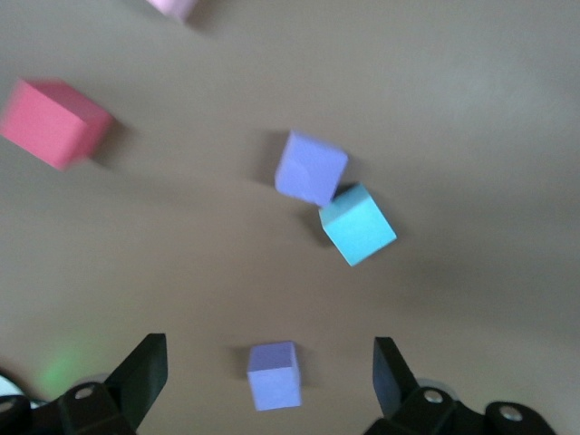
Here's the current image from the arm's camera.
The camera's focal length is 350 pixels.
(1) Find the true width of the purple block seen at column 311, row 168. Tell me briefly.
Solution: 6.4 cm or so.
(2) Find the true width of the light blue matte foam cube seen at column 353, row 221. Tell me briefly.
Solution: 6.1 cm or so.
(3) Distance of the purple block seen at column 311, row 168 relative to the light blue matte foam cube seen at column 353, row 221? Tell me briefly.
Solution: 7.6 cm
